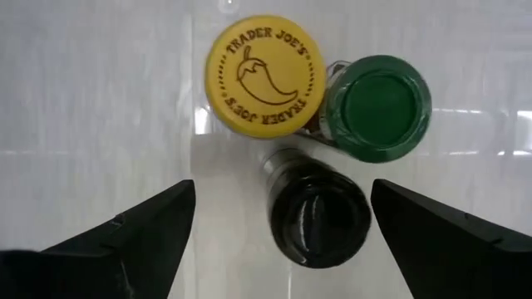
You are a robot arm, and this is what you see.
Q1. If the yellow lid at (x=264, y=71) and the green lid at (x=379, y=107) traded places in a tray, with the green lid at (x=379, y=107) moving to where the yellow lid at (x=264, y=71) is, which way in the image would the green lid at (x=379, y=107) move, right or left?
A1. left

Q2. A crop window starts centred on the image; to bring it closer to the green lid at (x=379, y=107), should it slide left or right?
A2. right

